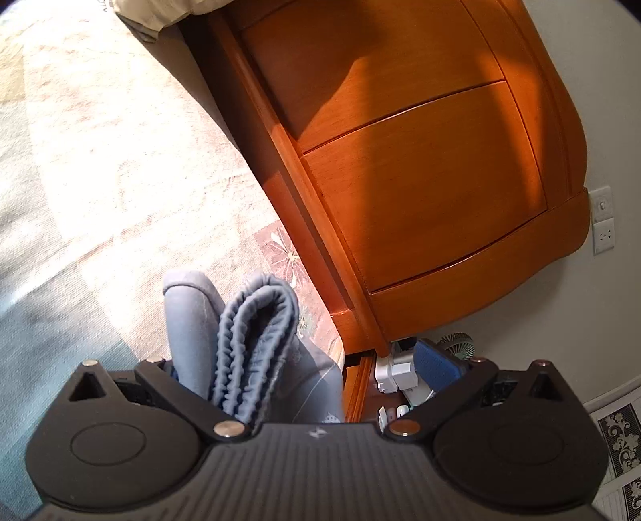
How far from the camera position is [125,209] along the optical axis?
226mm

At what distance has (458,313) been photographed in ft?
1.577

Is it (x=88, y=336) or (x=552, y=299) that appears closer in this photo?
(x=88, y=336)

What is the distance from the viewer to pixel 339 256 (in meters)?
0.478

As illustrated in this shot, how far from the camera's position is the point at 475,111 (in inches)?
15.04

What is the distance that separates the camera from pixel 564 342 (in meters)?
0.655

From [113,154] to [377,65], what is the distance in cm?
38.1

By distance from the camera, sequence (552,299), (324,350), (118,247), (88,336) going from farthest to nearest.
1. (552,299)
2. (324,350)
3. (118,247)
4. (88,336)

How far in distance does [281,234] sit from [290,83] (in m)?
0.245

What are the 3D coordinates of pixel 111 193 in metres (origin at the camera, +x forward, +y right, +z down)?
(0.216, -0.184, -0.069)

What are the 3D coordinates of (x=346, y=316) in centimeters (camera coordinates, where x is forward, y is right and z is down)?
(53.5, 5.3, 8.3)

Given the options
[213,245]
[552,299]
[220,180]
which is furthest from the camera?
[552,299]

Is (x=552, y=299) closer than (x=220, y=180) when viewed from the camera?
No

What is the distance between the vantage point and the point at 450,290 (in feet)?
1.540

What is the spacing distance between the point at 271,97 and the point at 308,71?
0.239 ft

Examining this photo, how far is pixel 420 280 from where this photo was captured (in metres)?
0.473

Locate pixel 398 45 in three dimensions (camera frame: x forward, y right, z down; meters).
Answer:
(0.357, 0.127, -0.351)

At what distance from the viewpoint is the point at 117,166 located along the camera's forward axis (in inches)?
8.84

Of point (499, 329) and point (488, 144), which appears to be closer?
point (488, 144)

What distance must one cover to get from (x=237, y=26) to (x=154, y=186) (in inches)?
13.56

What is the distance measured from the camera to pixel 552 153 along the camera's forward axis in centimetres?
39.4

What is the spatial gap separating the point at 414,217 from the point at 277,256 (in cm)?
22.0

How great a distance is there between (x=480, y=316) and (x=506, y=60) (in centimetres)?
60.5
